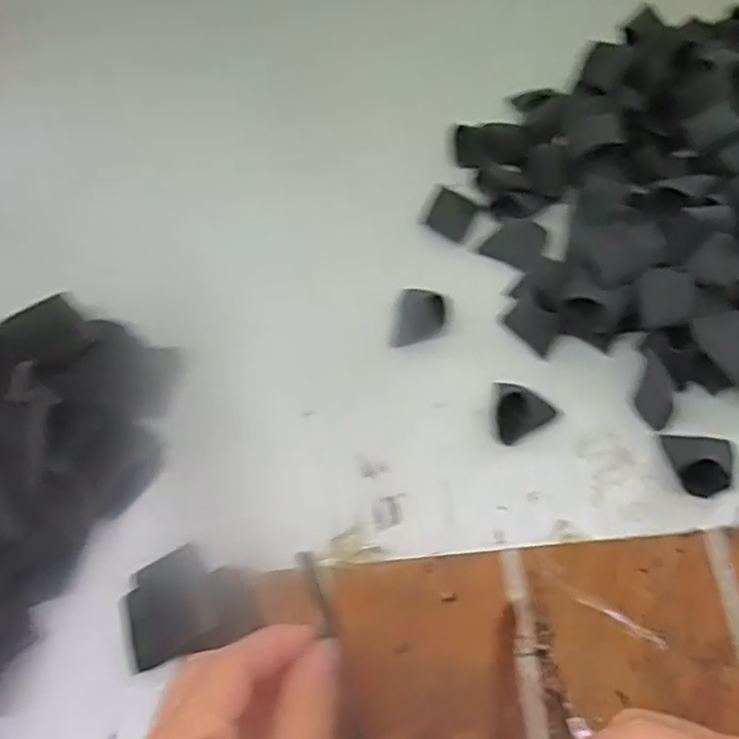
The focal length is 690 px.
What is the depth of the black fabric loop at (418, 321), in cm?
45.9
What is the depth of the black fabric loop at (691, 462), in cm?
38.8
